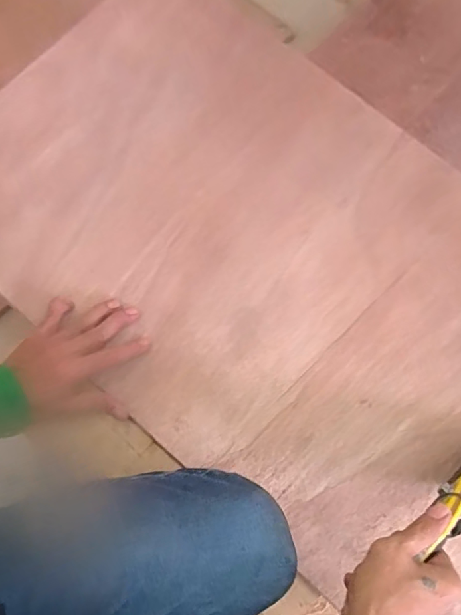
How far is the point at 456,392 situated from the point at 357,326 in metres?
0.136

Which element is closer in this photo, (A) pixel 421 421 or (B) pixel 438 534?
(B) pixel 438 534

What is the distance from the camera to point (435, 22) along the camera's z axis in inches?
32.63

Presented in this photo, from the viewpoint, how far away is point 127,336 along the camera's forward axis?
623 millimetres

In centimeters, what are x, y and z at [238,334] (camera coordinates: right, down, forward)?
(0.9, 3.7, 62.4)

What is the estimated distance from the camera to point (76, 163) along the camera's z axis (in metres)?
0.739

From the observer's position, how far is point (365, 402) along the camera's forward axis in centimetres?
58.1

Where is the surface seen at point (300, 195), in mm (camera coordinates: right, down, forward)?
(87, -126, 698)

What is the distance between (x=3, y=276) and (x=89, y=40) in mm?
347

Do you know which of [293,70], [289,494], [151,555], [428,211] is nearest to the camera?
[151,555]

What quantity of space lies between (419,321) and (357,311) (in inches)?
2.84

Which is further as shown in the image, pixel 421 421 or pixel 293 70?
pixel 293 70

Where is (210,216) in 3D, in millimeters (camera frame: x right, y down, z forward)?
(-24, -102, 698)

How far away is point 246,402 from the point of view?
58.9 centimetres

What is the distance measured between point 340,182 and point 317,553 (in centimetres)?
45.0

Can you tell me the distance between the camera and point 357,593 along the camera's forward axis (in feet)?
1.158

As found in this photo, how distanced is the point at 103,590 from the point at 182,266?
0.403 m

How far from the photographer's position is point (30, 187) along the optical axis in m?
0.728

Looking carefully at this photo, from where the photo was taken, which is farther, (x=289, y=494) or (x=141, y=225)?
(x=141, y=225)

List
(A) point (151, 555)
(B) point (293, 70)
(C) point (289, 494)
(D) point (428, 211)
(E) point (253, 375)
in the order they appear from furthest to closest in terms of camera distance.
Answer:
1. (B) point (293, 70)
2. (D) point (428, 211)
3. (E) point (253, 375)
4. (C) point (289, 494)
5. (A) point (151, 555)

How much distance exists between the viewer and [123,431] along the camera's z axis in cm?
59.3

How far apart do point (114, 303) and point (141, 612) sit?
36.5 centimetres

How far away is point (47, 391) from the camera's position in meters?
0.565
